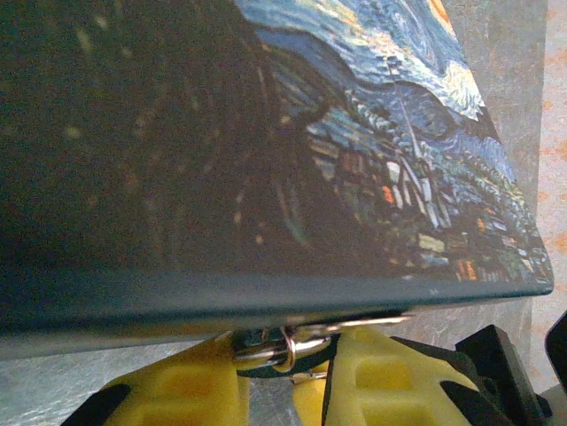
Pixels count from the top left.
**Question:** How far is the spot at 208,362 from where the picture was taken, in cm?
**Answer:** 7.3 centimetres.

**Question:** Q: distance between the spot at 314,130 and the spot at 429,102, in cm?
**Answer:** 4.6 centimetres.

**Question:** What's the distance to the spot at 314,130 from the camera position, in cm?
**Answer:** 5.7 centimetres.

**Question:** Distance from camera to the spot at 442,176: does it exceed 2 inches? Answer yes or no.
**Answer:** Yes.

